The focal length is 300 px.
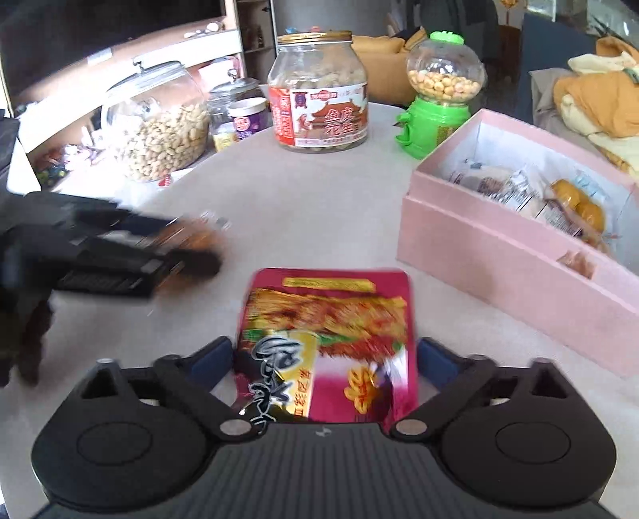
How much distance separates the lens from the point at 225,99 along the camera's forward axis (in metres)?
0.560

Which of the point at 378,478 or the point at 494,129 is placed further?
the point at 494,129

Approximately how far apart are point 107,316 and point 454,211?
24.0cm

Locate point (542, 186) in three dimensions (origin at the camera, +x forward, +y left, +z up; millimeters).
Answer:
(161, -152, 58)

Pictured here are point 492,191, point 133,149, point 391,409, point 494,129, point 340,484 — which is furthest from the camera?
point 133,149

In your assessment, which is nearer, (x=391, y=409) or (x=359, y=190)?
(x=391, y=409)

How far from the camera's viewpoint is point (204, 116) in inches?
23.18

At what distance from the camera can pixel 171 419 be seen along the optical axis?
5.3 cm

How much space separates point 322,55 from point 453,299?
0.271 m

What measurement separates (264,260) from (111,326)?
124mm

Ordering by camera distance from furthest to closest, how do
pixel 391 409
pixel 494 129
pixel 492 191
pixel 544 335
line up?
pixel 494 129 → pixel 492 191 → pixel 544 335 → pixel 391 409

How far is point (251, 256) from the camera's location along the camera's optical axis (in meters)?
0.208

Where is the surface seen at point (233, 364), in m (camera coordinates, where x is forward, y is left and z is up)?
(0.115, 0.038, -0.039)

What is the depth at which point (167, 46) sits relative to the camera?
4.358 feet

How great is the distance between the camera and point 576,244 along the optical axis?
0.107 meters

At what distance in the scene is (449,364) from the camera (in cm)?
9.2

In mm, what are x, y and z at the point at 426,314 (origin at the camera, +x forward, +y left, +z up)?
(165, -59, -26)

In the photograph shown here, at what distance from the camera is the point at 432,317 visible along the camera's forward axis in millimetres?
163

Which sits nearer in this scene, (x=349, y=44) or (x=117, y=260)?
(x=117, y=260)

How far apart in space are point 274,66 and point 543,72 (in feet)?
4.612

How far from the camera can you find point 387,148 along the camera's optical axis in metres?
0.319

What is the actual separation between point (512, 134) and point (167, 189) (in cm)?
37.6

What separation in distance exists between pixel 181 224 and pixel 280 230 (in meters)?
0.075
